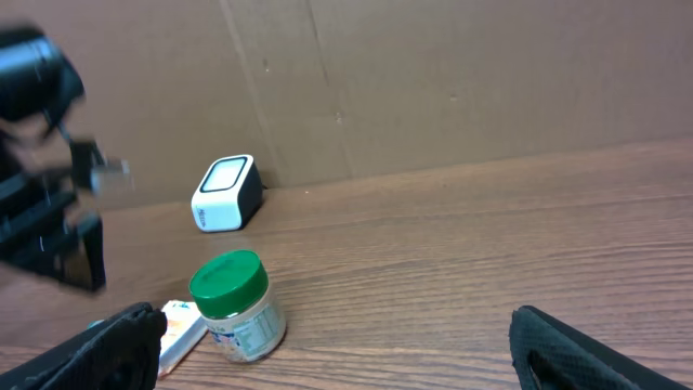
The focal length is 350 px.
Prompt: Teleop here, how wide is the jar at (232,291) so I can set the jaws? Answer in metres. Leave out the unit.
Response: 0.06

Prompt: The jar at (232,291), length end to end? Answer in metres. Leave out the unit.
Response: 0.10

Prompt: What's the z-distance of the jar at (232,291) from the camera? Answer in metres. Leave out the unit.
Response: 0.29

